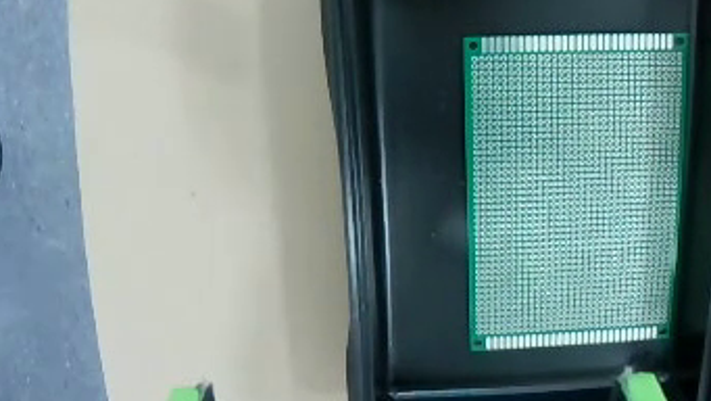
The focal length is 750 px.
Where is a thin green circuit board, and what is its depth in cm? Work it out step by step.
Pixel: (574, 118)
Opposite edges: (468, 193), (680, 189)
Apparent span = sqrt((680 - 468)**2 + (193 - 189)**2) = 212 px
True span ~ 7.9 cm
Distance = focal length * true span / apparent span = 750 * 7.9 / 212 = 27.9 cm
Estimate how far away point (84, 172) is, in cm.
26.1
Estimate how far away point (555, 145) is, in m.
0.259
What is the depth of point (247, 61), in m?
0.252
